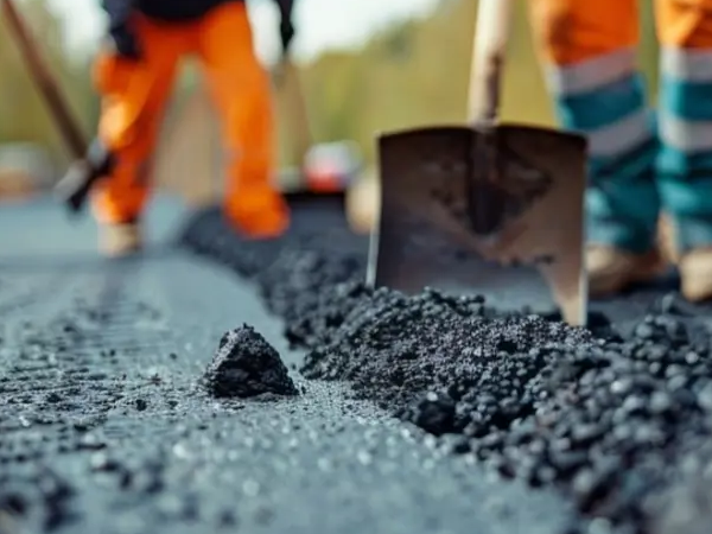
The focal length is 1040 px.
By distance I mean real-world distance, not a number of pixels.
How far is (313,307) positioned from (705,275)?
1.01 metres

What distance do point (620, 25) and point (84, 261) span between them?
8.33 feet

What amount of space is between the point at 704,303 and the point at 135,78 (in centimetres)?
279

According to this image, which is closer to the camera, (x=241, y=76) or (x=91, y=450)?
(x=91, y=450)

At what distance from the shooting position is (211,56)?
4.48 metres

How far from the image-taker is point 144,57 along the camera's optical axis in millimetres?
4474

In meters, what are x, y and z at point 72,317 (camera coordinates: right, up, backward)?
(-0.63, -0.12, -2.43)

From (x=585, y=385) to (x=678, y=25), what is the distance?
1.61 metres

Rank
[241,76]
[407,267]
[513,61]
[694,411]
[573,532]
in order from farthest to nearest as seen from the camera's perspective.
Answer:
[513,61] → [241,76] → [407,267] → [694,411] → [573,532]

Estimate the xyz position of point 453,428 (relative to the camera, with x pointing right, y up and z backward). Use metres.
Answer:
(0.12, -0.20, -1.24)

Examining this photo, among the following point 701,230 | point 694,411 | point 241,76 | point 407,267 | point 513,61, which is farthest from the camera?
point 513,61

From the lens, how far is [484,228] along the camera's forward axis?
7.32 feet

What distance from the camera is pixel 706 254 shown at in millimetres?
2605

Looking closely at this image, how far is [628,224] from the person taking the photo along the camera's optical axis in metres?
2.87

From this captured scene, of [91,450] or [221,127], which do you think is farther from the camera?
[221,127]

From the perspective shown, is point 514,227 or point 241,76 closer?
point 514,227

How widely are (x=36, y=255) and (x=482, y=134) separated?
319 cm

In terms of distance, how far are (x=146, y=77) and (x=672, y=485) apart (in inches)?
154

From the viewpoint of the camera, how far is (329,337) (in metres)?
1.89

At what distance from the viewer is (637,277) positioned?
9.47 ft

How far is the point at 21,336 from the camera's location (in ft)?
7.01

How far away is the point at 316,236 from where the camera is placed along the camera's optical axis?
4329 millimetres

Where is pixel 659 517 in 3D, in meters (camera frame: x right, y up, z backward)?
(0.25, -0.21, -0.83)
